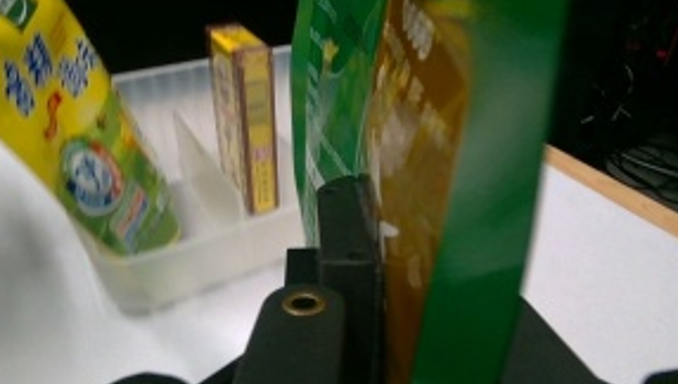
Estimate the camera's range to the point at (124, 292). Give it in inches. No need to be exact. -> 11 in from the camera.
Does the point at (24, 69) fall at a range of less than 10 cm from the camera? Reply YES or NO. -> NO.
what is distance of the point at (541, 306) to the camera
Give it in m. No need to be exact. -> It's 0.32 m away.
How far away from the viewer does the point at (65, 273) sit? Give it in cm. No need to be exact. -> Approximately 32 cm.
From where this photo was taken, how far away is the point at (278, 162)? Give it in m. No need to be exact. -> That's 0.37 m.
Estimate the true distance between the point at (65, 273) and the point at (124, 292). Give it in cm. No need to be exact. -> That's roughly 7 cm.
